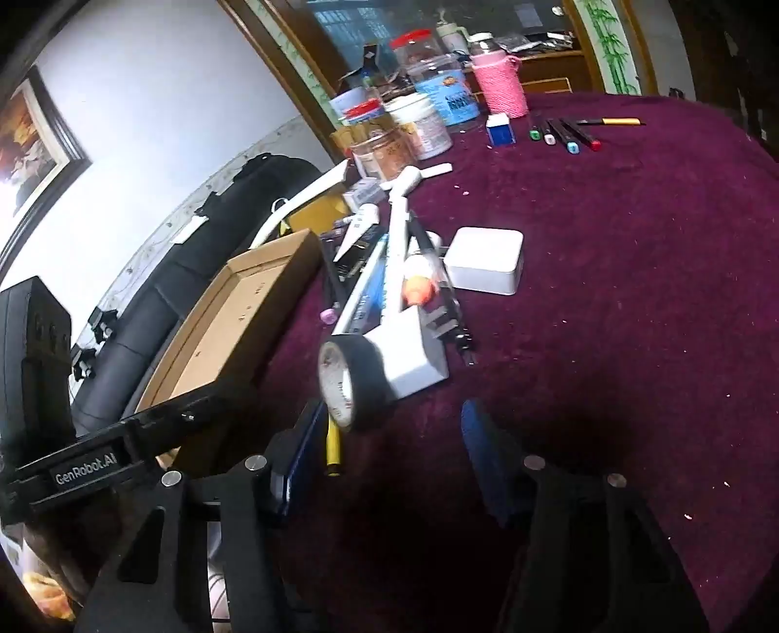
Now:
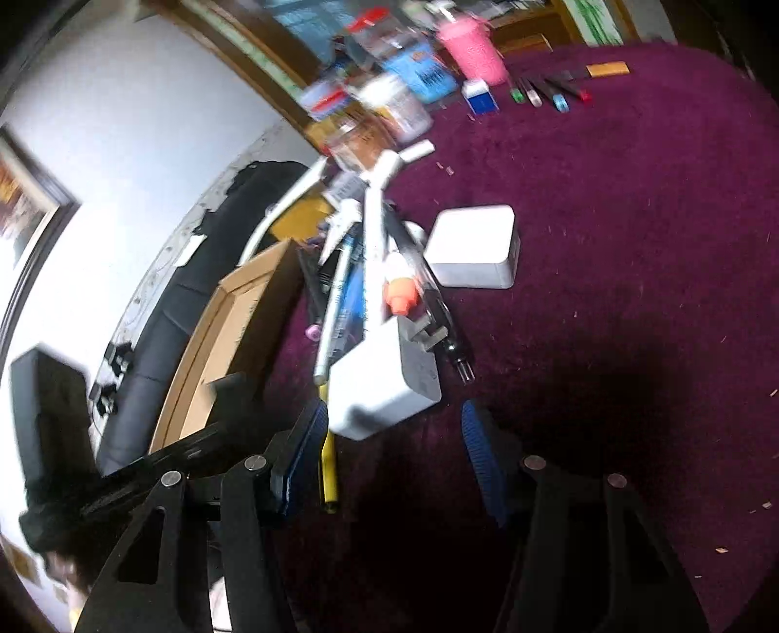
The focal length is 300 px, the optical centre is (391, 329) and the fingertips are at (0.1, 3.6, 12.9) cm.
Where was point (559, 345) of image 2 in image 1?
[552, 344]
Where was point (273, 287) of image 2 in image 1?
[290, 271]
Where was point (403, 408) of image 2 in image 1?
[415, 381]
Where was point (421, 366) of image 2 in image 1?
[433, 348]
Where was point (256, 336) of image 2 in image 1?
[266, 315]
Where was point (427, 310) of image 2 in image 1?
[441, 304]
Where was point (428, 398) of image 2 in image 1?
[439, 373]
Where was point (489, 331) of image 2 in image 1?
[492, 327]
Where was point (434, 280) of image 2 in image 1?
[449, 281]
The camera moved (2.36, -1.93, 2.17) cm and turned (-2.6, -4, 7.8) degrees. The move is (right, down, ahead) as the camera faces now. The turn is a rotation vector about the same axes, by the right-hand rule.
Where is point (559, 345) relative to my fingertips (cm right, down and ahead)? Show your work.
Same point in image 1: (552, 344)
Lens distortion: significant, but it mostly cancels in the depth
Without the rotation = (552, 344) rotated by (2.6, 4, -7.8) degrees = (580, 306)
Shift in y = 306 − 345 = -39 px
Pixels from centre = 306 − 329 = -23 px
Depth = (focal length × move down − pixels from centre × move ahead) ÷ shift = (300 × (-1.93) − (-23) × 2.17) ÷ (-39) = (-579 − (-49.91)) ÷ (-39) = -529.09 ÷ (-39) = 13.6 cm
Right of the camera ≈ 8.6 cm
Down from the camera ≈ 0.9 cm
Offset = (right, down, depth) − fingertips = (8.6, 0.9, 13.6) − (0.1, 3.6, 12.9) = (8.5, -2.7, 0.7) cm
If I closed now, would that point be between the fingertips? no
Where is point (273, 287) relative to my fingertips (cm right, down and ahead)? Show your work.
Same point in image 1: (290, 271)
Lens distortion: small
Without the rotation = (290, 271) rotated by (2.6, 4, -7.8) degrees = (304, 271)
Shift in x = 304 − 273 = 31 px
Pixels from centre = 304 − 391 = -87 px
Depth = (focal length × move right − pixels from centre × move ahead) ÷ shift = (300 × 2.36 − (-87) × 2.17) ÷ 31 = (708 − (-188.79)) ÷ 31 = 896.79 ÷ 31 = 28.9 cm
Right of the camera ≈ -12.1 cm
Down from the camera ≈ -4.3 cm
Offset = (right, down, depth) − fingertips = (-12.1, -4.3, 28.9) − (0.1, 3.6, 12.9) = (-12.2, -7.9, 16.0) cm
If I closed now, would that point be between the fingertips? no
